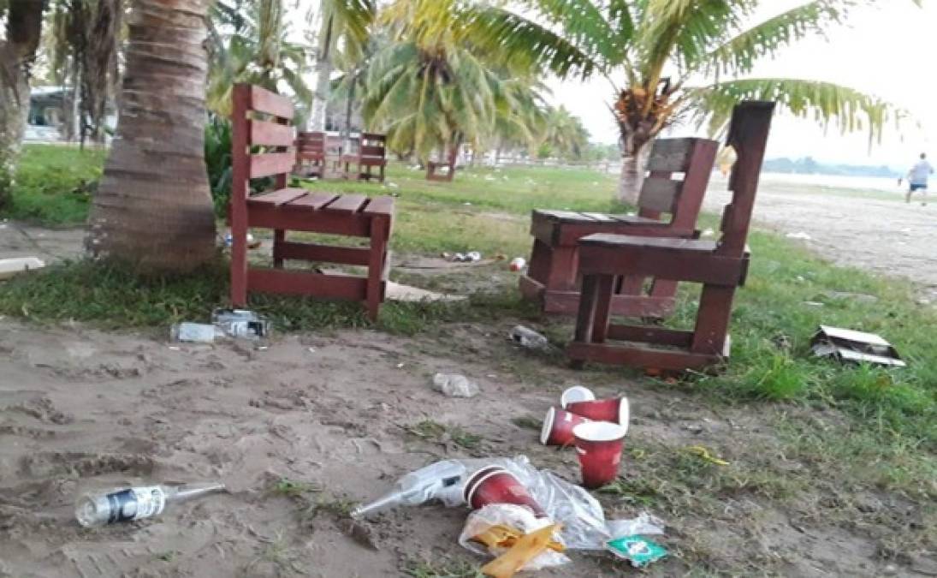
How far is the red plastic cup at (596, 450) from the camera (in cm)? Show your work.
Opposite edges: (596, 421), (596, 488)
Real span ~ 22.8 cm
Span in pixels = 488 - 421 = 67 px
Focal length ~ 700 px
Depth = focal length * real span / span in pixels = 700 * 22.8 / 67 = 238.2 cm
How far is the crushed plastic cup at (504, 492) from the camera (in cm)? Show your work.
Opposite edges: (464, 498), (539, 504)
Real span ~ 22.3 cm
Span in pixels = sqrt((539 - 464)**2 + (504 - 498)**2) = 75 px
Depth = focal length * real span / span in pixels = 700 * 22.3 / 75 = 208.1 cm
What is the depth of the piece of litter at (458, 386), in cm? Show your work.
Opposite edges: (432, 384), (478, 387)
Real span ~ 21.3 cm
Span in pixels = sqrt((478 - 432)**2 + (387 - 384)**2) = 46 px
Depth = focal length * real span / span in pixels = 700 * 21.3 / 46 = 324.1 cm
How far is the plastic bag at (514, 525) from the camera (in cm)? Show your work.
Opposite edges: (457, 541), (563, 541)
Real span ~ 29.3 cm
Span in pixels = 563 - 457 = 106 px
Depth = focal length * real span / span in pixels = 700 * 29.3 / 106 = 193.5 cm
